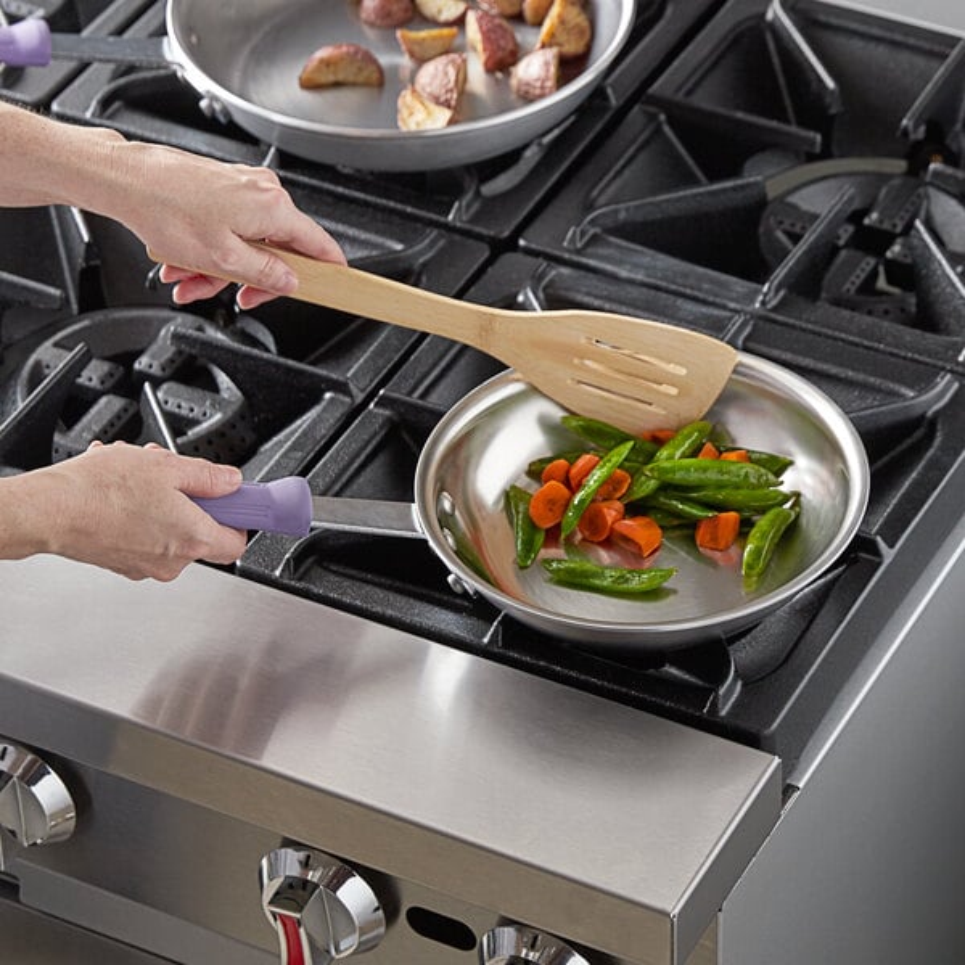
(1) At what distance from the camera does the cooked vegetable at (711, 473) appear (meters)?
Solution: 1.739 m
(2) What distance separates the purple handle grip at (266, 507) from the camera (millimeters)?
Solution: 1686 mm
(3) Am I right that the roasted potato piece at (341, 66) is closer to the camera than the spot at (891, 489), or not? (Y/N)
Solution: N
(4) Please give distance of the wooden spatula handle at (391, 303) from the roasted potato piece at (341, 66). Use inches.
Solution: 13.3 in
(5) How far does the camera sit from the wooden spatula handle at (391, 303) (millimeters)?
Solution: 1765 mm
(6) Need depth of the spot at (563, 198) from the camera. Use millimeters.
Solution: 1993 mm
